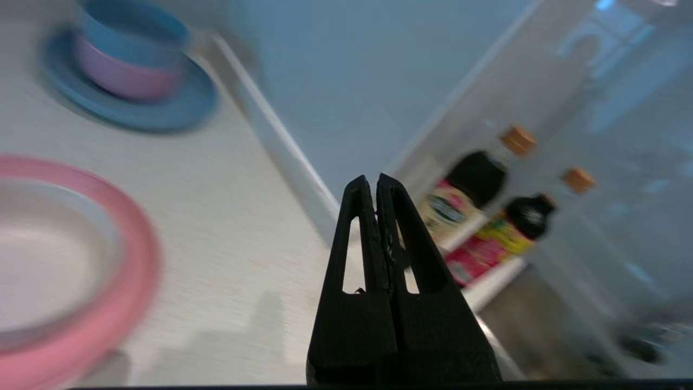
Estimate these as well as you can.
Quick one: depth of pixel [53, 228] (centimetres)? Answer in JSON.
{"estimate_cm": 28.6}
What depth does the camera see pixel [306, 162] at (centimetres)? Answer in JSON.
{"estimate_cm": 49.1}
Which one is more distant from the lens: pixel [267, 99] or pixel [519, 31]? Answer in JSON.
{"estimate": "pixel [267, 99]"}
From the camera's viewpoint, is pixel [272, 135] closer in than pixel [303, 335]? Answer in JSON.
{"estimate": false}
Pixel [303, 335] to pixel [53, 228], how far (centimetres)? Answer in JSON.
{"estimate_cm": 23.8}
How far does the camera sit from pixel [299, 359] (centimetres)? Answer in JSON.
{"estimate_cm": 33.5}
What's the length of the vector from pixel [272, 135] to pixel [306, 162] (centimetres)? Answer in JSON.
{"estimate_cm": 7.5}
